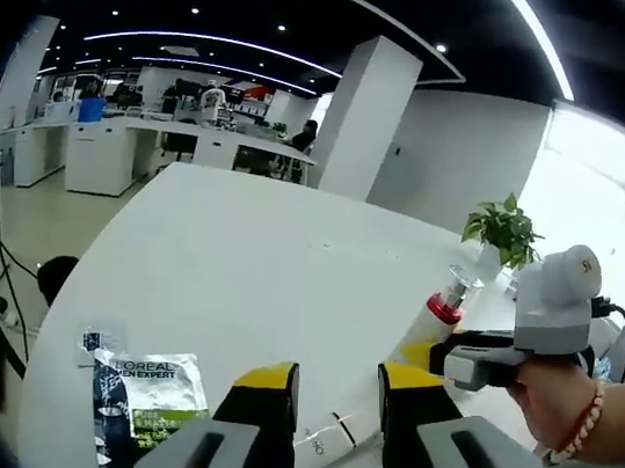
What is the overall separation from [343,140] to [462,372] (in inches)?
107.65

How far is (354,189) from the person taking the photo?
2913mm

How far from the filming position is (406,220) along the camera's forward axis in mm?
1233

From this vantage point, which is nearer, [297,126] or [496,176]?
[496,176]

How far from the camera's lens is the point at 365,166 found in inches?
110.91

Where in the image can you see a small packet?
[97,342]

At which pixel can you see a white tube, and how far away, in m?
(331, 433), 0.177 m

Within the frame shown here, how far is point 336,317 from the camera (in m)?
0.352

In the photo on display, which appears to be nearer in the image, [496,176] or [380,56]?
[496,176]

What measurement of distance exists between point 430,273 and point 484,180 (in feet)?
7.263

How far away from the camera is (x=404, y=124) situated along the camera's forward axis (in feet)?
11.232

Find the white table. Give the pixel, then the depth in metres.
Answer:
(242,248), 0.452 metres

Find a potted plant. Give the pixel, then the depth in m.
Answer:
(501, 229), 0.821 m

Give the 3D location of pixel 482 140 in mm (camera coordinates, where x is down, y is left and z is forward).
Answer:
(-1122, -1910, 2158)

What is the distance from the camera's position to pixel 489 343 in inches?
6.79

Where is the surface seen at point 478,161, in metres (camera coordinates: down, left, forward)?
(-0.858, -1.830, 2.205)

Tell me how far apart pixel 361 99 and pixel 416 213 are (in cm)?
160.0

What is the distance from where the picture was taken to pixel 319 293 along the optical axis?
1.308ft

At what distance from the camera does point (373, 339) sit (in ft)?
1.074

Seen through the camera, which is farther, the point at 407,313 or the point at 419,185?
the point at 419,185

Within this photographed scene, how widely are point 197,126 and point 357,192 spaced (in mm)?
2171
